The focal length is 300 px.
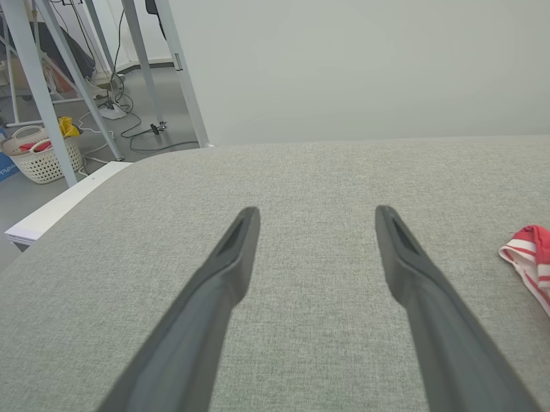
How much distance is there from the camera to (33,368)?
0.213 metres

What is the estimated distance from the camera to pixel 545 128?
534 millimetres

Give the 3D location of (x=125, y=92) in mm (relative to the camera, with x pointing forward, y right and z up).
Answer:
(2251, -1108, 855)

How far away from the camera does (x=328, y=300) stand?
0.690ft

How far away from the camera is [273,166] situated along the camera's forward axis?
0.375m

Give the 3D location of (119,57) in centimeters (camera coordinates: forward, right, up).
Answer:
(260.5, -134.6, 129.4)

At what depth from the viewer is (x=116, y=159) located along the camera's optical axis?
4.481 feet

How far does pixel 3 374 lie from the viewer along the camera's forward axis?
0.214m

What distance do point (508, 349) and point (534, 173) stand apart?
21.9cm

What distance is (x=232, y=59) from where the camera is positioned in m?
0.607

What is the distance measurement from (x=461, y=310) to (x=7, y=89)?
9.463 ft

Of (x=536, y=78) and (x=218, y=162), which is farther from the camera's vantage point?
(x=536, y=78)

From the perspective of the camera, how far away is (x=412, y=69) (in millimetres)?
533

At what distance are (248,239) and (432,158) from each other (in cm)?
32.4

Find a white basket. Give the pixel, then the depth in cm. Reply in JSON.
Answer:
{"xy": [44, 158], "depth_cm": 123.5}

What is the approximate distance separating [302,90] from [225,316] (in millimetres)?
606

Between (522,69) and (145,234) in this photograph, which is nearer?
(145,234)

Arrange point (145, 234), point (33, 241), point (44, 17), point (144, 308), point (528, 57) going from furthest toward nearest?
point (44, 17) → point (33, 241) → point (528, 57) → point (145, 234) → point (144, 308)
